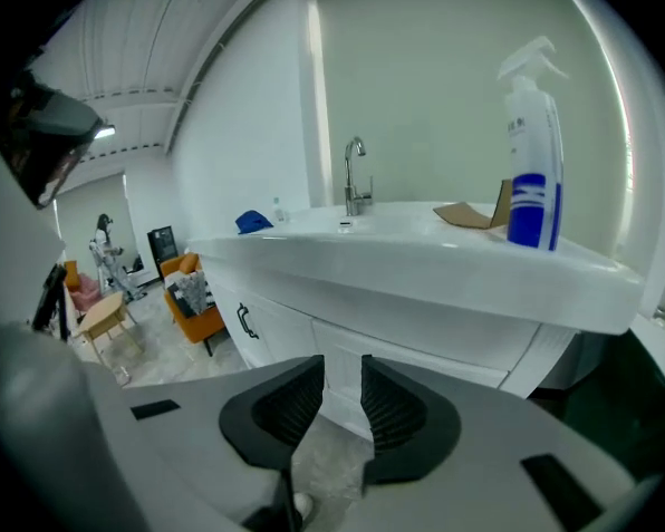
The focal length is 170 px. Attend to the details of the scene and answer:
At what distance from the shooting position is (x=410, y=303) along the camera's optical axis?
6.52 inches

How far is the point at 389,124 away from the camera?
0.593m

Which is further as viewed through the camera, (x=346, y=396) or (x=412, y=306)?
(x=346, y=396)

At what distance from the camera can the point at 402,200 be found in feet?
2.263

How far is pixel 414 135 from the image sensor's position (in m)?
0.559

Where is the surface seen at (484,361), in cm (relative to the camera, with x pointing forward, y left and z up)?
(13.0, -17.2, -10.8)

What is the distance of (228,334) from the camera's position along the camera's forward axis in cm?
115.3

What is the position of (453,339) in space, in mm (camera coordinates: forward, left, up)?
(147, -132, -80)

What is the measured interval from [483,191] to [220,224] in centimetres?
200.2

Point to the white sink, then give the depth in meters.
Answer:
(430,273), 0.111 meters

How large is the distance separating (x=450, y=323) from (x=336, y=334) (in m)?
0.169

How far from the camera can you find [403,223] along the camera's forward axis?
1.440ft

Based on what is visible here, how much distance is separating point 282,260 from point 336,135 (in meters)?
0.869

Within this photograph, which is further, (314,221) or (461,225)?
(314,221)

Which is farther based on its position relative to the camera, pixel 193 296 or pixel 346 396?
pixel 193 296

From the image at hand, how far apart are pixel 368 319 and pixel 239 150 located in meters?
1.374

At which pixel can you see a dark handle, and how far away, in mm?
(246, 321), 505 mm

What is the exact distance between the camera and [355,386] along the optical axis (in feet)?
0.924

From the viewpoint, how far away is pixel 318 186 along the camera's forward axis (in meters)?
0.815
